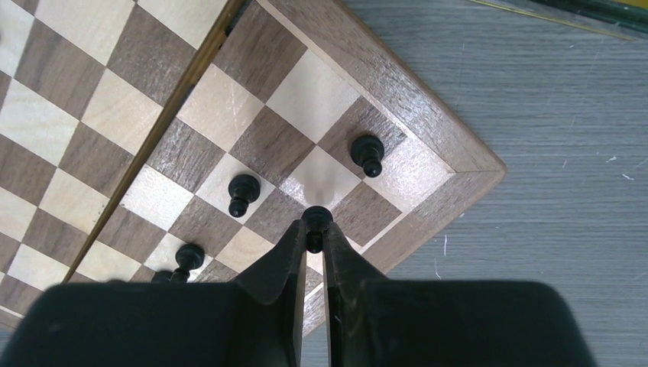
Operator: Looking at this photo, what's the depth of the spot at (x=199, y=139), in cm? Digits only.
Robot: 15.5
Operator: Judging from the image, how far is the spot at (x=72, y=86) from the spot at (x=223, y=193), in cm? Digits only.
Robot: 8.0
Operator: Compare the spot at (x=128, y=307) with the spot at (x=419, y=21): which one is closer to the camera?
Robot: spot at (x=128, y=307)
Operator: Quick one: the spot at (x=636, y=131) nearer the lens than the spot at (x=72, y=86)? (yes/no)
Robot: no
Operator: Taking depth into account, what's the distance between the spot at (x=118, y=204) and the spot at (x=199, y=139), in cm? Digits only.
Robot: 6.1
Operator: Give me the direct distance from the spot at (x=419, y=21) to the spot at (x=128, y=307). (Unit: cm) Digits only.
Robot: 16.5
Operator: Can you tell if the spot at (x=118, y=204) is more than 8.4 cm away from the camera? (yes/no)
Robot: yes
